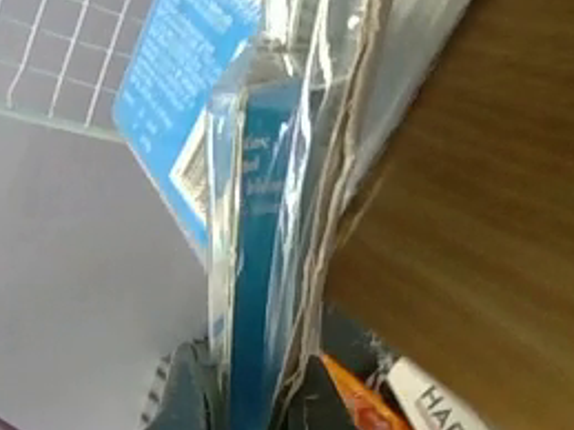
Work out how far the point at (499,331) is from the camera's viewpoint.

6.7 in

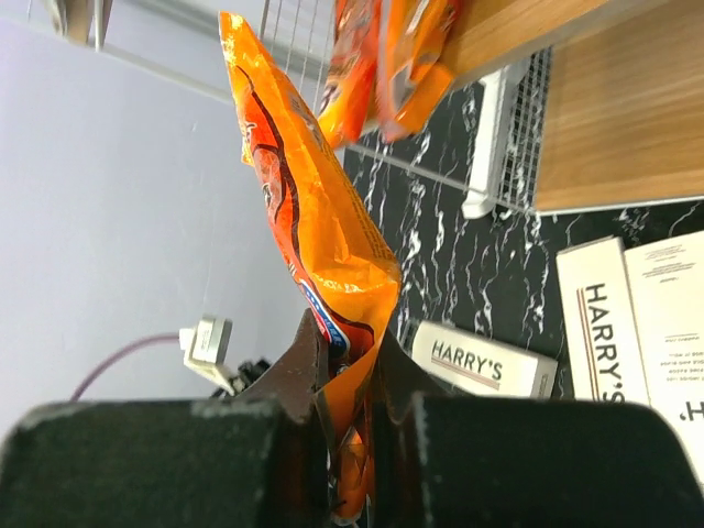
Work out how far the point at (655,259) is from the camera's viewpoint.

12.4 in

